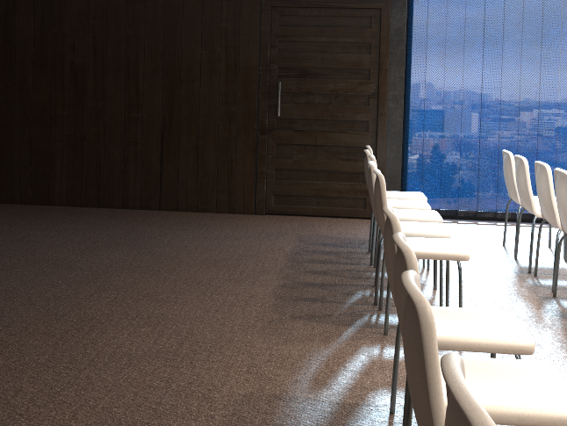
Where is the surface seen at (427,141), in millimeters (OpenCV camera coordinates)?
(1588, -789, 8489)

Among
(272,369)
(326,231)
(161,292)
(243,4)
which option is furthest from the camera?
(243,4)

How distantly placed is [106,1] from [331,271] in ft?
14.4

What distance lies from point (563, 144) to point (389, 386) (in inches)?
220

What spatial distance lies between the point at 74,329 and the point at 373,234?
267 cm

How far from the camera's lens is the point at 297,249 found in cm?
671

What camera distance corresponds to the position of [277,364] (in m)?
3.88

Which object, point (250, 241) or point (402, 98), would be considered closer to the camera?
point (250, 241)

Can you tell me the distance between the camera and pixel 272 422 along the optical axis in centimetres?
322

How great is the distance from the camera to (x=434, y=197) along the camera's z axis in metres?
8.59

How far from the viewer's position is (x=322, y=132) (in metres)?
8.39

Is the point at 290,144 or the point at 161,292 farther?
the point at 290,144

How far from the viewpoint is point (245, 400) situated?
342 cm

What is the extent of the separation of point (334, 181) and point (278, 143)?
745 millimetres

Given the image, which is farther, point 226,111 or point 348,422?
point 226,111

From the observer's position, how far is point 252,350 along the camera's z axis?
13.4ft

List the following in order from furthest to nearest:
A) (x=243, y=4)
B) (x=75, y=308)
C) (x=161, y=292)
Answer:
(x=243, y=4), (x=161, y=292), (x=75, y=308)

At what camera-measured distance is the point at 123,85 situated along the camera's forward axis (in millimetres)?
8486

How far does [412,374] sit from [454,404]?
55 cm

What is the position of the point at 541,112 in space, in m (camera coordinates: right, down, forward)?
(2.80, -1.09, 8.32)

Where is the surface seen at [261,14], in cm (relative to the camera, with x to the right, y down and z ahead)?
(-25, -217, 825)

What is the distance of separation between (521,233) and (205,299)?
162 inches

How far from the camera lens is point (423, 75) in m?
8.42
